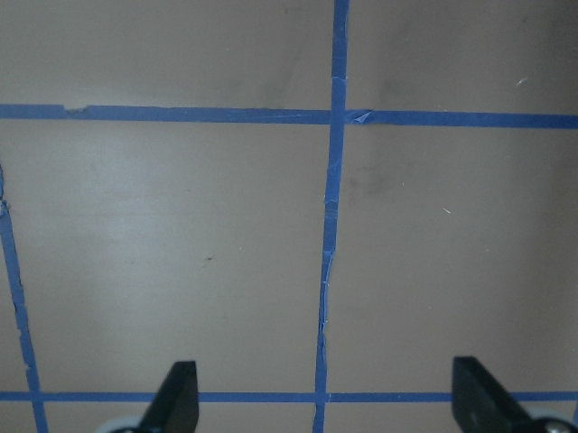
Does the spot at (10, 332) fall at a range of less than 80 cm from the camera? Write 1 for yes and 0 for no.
1
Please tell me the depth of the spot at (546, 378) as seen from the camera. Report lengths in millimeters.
roughly 366 mm
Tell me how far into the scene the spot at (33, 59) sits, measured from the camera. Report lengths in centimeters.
roughly 27.8 cm
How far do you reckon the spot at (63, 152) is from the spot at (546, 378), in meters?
roughly 0.434 m
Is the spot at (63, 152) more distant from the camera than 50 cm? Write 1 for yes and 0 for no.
0
